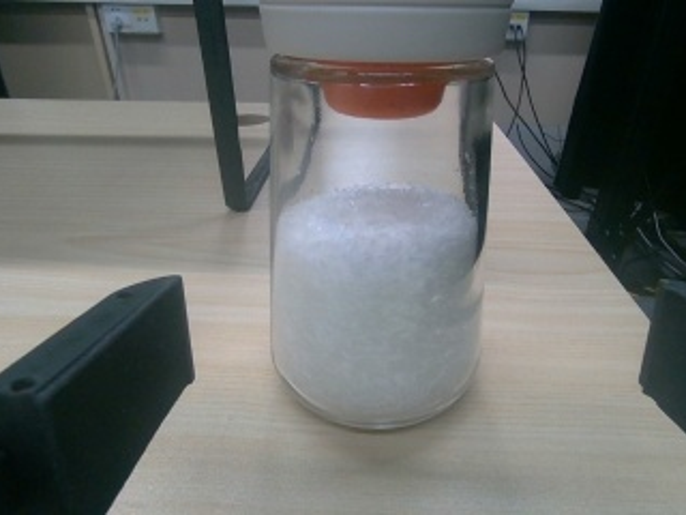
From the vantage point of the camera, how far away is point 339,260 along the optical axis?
0.380 feet

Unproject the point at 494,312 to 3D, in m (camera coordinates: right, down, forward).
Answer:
(0.064, 0.023, 0.193)

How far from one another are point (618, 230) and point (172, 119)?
1.22 metres

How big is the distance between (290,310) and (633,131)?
1.26 metres

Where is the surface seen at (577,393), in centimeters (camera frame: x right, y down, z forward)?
(7.9, 4.6, 15.2)

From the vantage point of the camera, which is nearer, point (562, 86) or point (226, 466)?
point (226, 466)

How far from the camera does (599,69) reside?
1.10 m

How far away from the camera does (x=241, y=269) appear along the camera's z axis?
228 mm

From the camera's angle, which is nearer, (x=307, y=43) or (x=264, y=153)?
(x=307, y=43)

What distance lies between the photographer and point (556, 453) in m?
0.13

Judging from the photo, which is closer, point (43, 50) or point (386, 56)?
point (386, 56)

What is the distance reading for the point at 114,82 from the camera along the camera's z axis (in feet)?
5.21

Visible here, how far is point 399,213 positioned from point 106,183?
0.941 ft

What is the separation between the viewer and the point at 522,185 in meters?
0.31

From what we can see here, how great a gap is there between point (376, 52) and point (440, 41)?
0.041ft

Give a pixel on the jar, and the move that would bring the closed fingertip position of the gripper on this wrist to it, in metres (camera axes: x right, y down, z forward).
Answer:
(378,280), offset (-0.007, -0.001, 0.004)

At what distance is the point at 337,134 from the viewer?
105 millimetres

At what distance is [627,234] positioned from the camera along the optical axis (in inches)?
50.82
